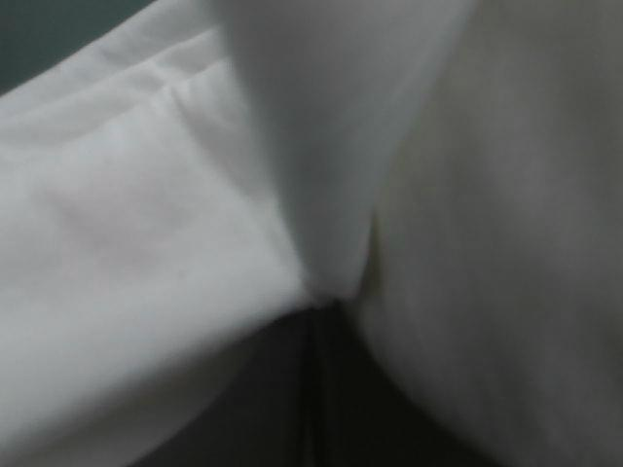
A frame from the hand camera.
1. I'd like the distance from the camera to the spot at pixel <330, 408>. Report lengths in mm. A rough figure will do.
73 mm
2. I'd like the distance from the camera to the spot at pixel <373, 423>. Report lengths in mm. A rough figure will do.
68 mm
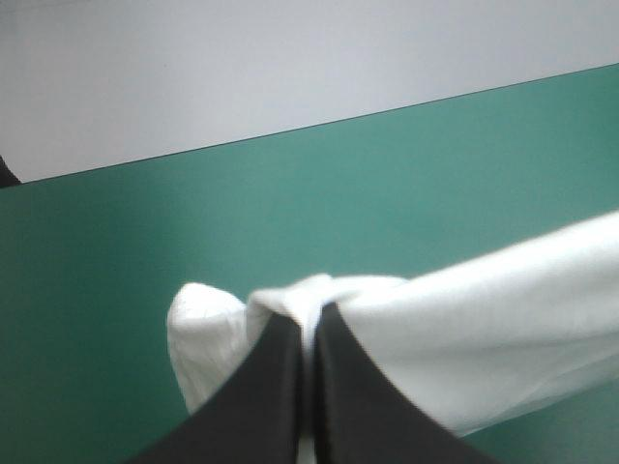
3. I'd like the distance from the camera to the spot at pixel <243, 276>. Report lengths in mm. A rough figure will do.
535 mm
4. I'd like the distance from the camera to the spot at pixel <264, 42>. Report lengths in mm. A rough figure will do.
804 mm
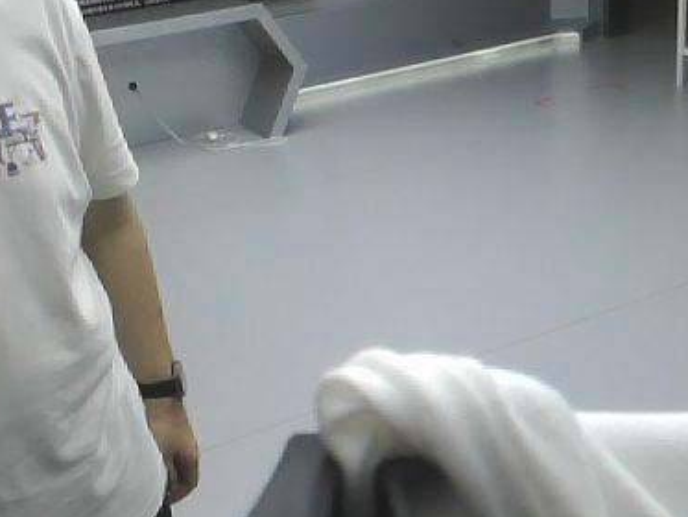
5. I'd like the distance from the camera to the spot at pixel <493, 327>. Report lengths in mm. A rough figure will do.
2863 mm
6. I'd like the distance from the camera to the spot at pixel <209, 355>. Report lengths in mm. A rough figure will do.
2944 mm
